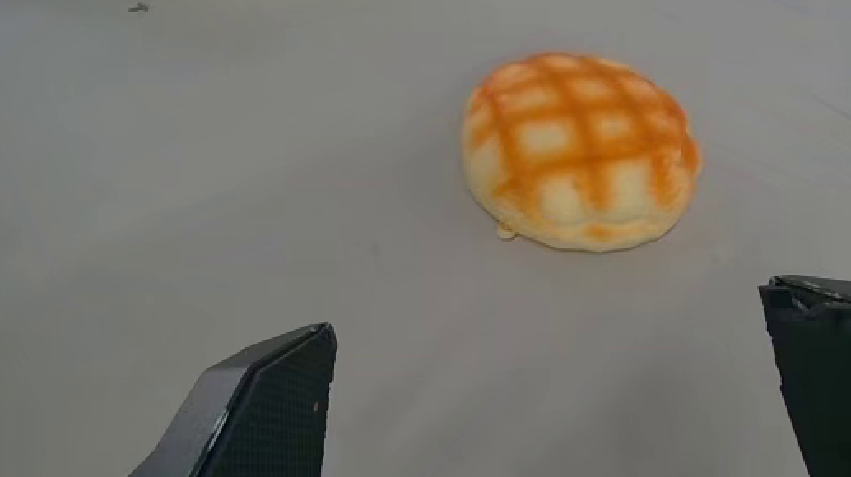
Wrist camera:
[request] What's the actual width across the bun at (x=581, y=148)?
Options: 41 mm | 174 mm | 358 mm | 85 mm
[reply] 85 mm
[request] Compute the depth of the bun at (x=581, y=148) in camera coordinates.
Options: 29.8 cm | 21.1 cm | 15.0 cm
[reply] 21.1 cm
